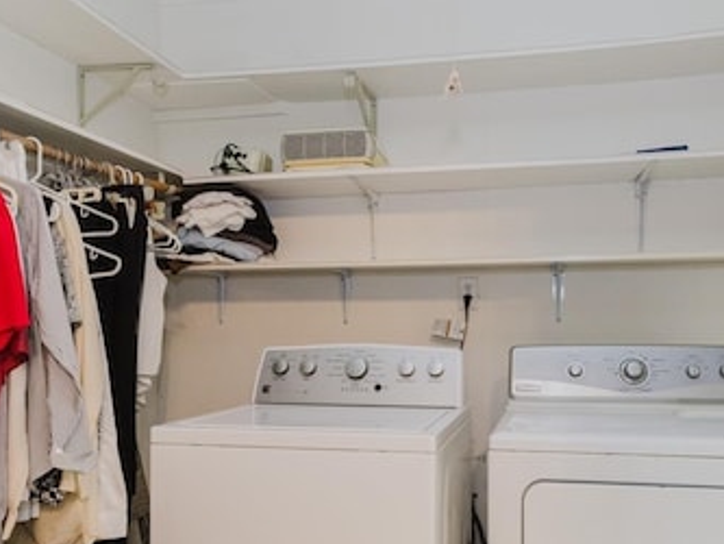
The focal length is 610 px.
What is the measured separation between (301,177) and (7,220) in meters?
0.91

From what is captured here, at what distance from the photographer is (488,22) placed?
216 cm

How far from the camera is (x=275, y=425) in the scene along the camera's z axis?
149cm

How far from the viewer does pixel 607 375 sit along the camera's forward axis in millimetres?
1693

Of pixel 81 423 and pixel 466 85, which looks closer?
pixel 81 423

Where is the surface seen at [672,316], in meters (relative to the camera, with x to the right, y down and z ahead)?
(1.07, 0.15, 1.94)

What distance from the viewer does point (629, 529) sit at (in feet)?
3.84

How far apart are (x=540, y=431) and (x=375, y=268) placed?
1.04 meters

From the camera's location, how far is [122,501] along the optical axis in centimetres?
155

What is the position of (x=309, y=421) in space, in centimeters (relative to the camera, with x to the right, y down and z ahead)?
(-13, 39, 158)

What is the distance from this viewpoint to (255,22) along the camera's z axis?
243cm

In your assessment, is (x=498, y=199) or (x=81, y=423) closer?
(x=81, y=423)

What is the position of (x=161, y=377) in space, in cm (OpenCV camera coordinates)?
(-76, 42, 248)

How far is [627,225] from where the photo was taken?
6.64 feet

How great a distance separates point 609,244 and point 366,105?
3.28ft

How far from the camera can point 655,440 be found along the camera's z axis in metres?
1.19

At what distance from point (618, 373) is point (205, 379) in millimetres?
1551

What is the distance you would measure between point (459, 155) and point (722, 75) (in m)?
0.93

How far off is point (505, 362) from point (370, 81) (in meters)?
1.08

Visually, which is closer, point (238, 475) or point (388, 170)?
point (238, 475)

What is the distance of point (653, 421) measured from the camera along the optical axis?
1.44 metres
